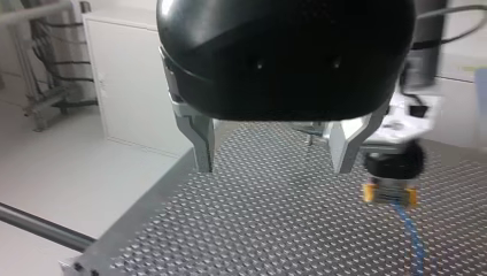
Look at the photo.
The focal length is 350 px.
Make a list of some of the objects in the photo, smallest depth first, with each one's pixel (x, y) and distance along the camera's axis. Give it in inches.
1. black metal pipe: [63, 236]; 24.3 in
2. white metal cabinet: [131, 84]; 70.9 in
3. black metal pipe: [85, 102]; 89.2 in

